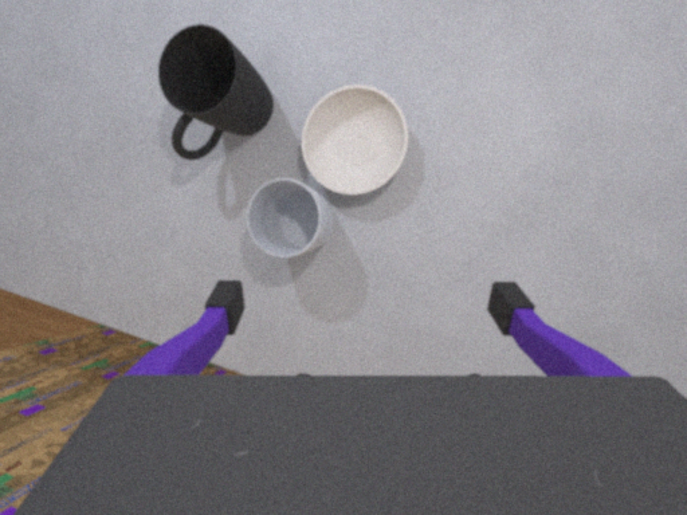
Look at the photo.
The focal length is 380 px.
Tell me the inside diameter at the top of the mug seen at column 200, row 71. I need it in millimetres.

approximately 76 mm

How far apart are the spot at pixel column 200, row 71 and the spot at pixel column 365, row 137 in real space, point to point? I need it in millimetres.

approximately 183 mm

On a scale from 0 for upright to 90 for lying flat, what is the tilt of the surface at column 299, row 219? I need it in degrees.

approximately 90°

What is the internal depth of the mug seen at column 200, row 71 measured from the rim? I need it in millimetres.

approximately 90 mm

